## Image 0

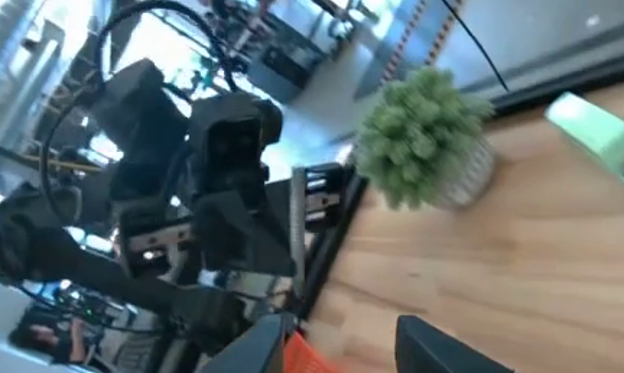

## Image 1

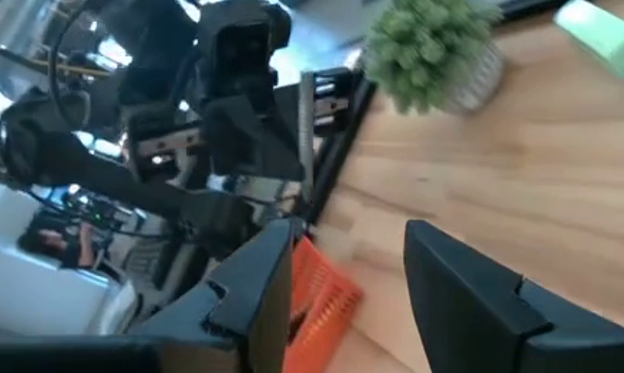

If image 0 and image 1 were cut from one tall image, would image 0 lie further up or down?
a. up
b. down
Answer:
a
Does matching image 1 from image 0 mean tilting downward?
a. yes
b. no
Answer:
a
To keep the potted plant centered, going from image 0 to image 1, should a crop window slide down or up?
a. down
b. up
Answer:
b
